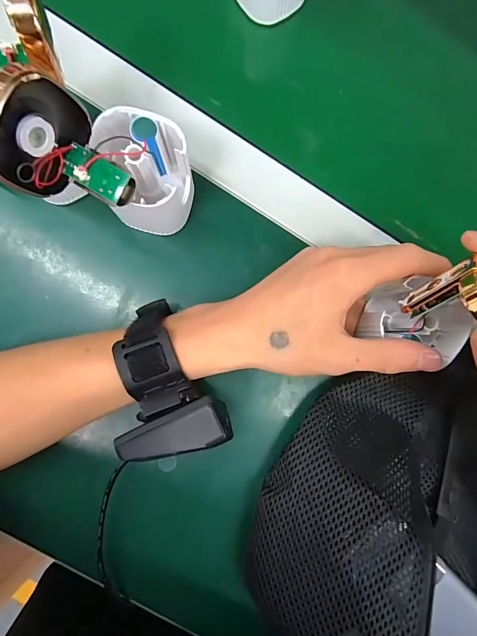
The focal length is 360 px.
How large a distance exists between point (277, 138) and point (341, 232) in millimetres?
93

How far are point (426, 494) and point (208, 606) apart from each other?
0.605 feet

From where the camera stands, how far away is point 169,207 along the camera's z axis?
0.875ft

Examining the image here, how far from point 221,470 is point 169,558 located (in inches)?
2.96

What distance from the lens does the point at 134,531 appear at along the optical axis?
27.0cm

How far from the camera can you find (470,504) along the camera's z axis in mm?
274

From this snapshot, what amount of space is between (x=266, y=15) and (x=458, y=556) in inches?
17.81

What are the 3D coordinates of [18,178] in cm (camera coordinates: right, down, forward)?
(-10.8, -6.9, 18.6)

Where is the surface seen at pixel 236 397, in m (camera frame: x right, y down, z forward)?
(0.000, 0.061, 0.276)

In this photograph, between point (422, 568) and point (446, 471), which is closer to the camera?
point (422, 568)

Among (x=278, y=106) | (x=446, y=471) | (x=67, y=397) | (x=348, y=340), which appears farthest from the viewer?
(x=278, y=106)

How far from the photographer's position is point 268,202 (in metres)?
0.287

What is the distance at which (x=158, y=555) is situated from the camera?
269 mm

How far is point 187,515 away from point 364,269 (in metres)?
0.220

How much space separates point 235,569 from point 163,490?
78 mm

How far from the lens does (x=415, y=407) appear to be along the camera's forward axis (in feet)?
0.869

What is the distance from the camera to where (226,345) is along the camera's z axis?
0.730ft

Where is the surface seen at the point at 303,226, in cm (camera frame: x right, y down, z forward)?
(5.2, -7.2, 28.3)

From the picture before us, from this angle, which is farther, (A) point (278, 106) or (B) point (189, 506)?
(A) point (278, 106)

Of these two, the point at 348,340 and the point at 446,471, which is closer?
the point at 348,340

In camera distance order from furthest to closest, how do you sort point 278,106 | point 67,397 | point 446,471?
1. point 278,106
2. point 446,471
3. point 67,397

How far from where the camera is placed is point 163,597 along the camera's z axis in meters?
0.264

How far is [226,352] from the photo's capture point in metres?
0.223
